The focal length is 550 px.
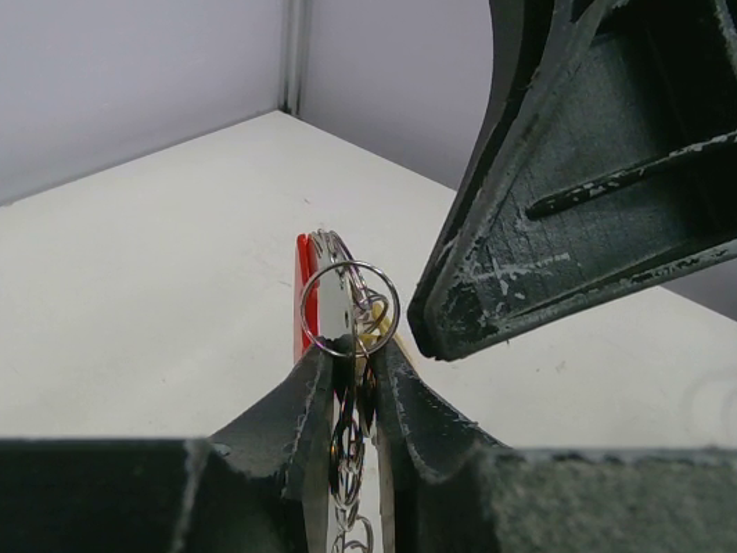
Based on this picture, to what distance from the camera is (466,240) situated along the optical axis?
0.120 metres

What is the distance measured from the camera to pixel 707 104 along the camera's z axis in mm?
121

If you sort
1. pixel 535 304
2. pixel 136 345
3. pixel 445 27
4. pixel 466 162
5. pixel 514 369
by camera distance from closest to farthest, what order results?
pixel 535 304 < pixel 136 345 < pixel 514 369 < pixel 445 27 < pixel 466 162

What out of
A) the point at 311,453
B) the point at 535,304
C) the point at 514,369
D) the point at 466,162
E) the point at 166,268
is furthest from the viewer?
the point at 466,162

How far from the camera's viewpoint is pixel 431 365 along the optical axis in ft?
1.517

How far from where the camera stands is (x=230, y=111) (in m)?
0.777

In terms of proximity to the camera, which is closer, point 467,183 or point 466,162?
point 467,183

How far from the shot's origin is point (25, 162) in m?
0.573

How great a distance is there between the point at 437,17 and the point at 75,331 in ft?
1.799

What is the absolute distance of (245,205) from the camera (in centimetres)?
61.0

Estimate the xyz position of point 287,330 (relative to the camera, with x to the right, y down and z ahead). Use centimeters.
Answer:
(-7.1, 4.7, 47.1)

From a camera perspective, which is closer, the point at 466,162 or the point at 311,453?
the point at 311,453

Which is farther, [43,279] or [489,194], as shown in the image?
[43,279]

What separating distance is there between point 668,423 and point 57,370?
490mm

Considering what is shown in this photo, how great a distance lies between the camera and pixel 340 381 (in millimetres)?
126

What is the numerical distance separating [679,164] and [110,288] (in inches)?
18.35

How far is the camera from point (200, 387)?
0.410 metres

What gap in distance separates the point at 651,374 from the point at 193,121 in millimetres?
624

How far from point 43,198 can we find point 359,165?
37.2 cm

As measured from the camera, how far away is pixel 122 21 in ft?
1.938

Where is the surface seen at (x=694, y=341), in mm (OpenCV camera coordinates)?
(324, 65, 539)

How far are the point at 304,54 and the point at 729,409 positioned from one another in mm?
703

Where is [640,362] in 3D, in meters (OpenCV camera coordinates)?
(0.252, 0.080, 0.504)
